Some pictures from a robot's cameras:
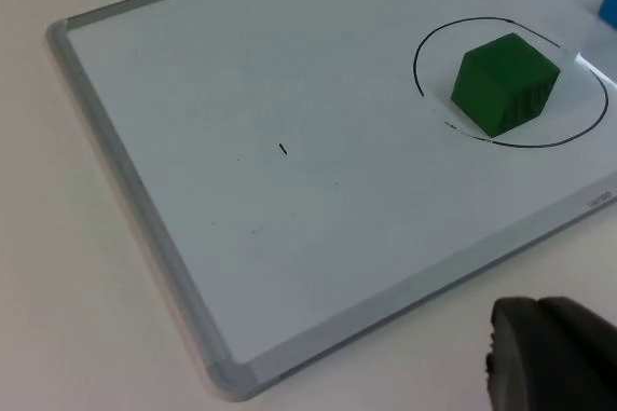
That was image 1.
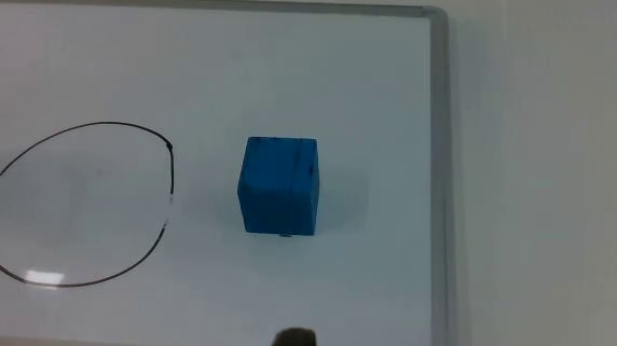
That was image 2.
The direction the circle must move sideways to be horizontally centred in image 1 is left.
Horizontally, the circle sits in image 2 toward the left.
